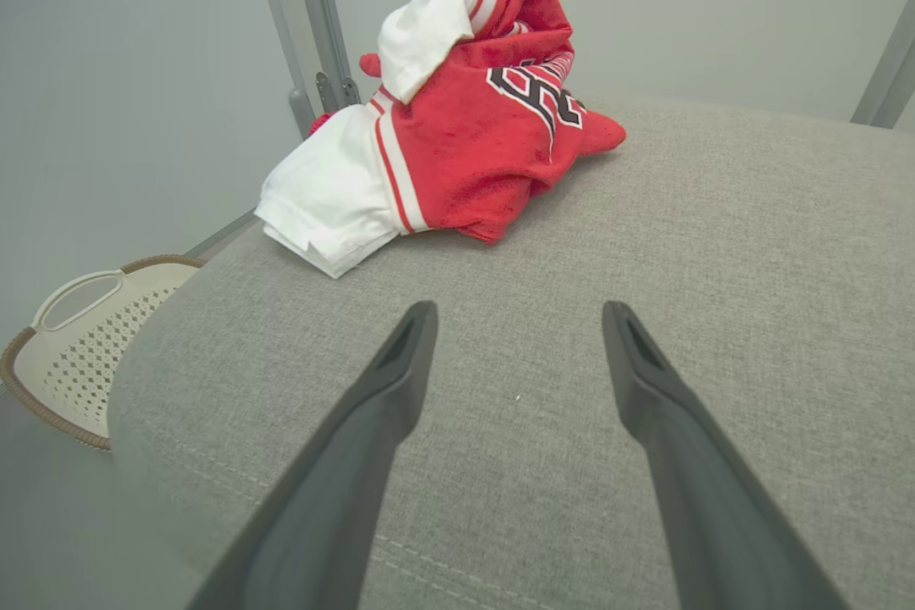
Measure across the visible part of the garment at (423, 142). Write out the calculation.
True size: about 22.7 cm
Opposite edges: (291, 248), (569, 27)
Size in pixels = sqrt((569 - 291)^2 + (248 - 27)^2) = 355 px
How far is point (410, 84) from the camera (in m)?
0.219
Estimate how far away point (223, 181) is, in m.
0.733
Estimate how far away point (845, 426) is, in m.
0.162
